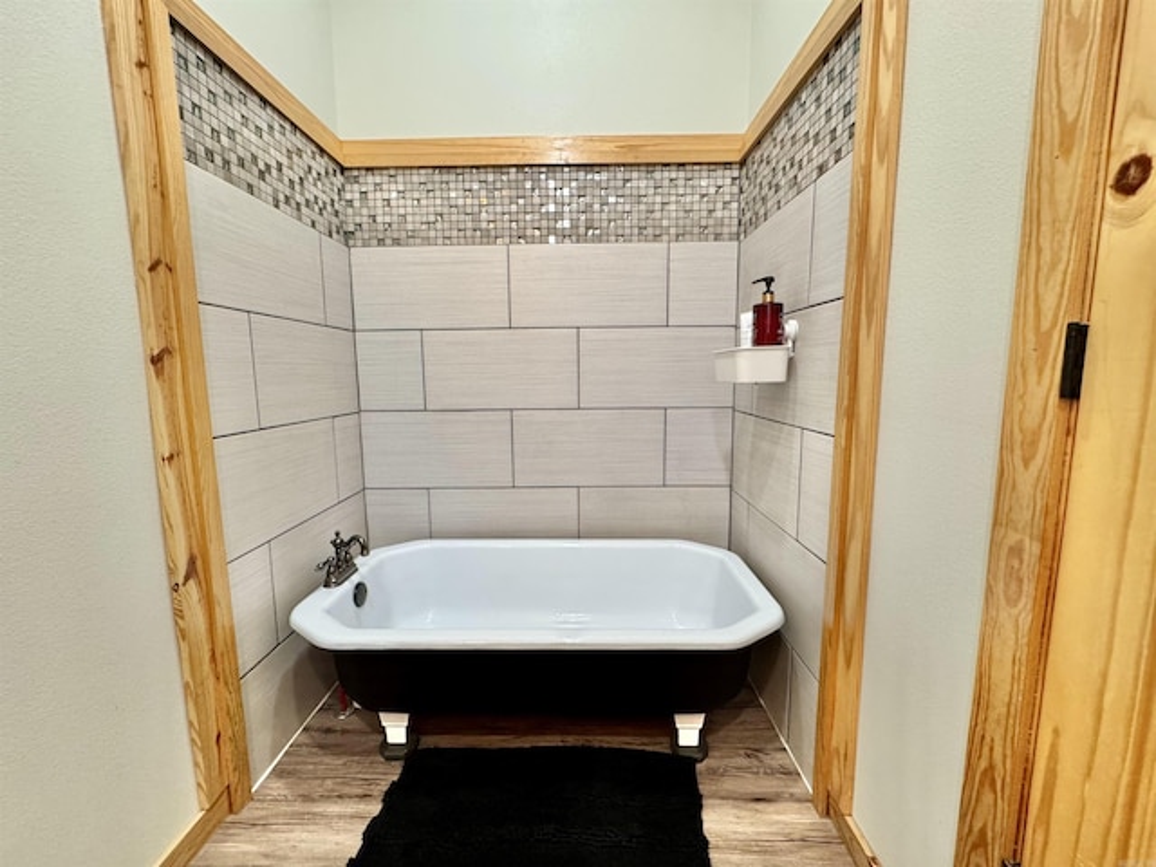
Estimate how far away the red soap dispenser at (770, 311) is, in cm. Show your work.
Edges: (768, 275), (767, 346)
Actual size ≈ 21.2 cm
Size in pixels = √((768 − 767)² + (346 − 275)²) = 71 px
Focal length ≈ 500 px
Depth = focal length × actual size ÷ size in pixels = 500 × 21.2 ÷ 71 = 149.3 cm
